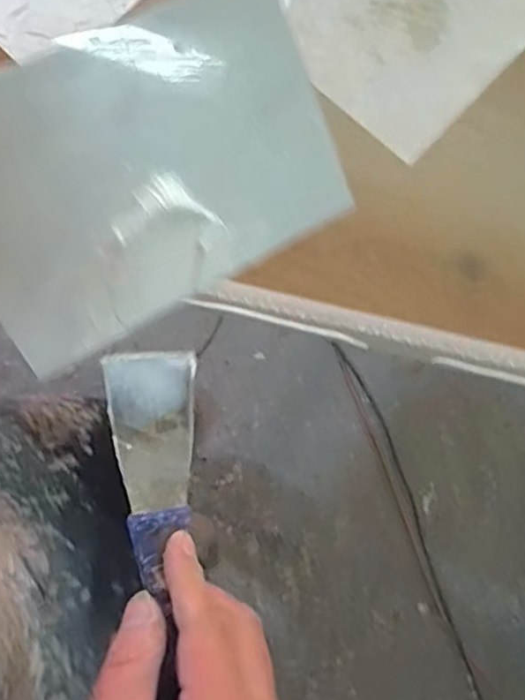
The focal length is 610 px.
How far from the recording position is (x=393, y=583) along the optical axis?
1.357 m

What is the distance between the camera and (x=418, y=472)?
53.69 inches

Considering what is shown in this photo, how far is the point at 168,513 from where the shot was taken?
319 mm

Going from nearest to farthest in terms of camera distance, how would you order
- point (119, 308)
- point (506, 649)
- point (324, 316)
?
point (119, 308) → point (324, 316) → point (506, 649)

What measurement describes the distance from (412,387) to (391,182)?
93.2 centimetres

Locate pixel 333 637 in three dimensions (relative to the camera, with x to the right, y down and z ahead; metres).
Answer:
(0.151, 0.572, 1.344)

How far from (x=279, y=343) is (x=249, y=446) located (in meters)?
0.234

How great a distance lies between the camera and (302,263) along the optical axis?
485 millimetres

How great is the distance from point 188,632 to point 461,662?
1259 millimetres

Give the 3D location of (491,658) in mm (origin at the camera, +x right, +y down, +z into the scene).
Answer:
(474, 616, 1338)

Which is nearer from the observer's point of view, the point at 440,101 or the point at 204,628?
the point at 204,628

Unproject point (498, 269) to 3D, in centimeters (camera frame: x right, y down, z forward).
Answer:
(19.3, -6.8, 48.3)

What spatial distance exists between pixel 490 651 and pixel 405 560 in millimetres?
240

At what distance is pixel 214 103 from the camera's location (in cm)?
28.7

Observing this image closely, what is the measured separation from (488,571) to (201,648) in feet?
4.042

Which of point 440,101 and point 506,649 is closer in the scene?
point 440,101

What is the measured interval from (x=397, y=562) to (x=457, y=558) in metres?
0.127

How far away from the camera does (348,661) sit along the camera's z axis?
4.416 ft

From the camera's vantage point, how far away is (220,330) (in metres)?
1.374

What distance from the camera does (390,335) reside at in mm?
462

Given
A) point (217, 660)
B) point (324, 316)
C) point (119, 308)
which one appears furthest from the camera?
point (324, 316)

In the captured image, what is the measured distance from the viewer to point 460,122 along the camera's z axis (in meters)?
0.498
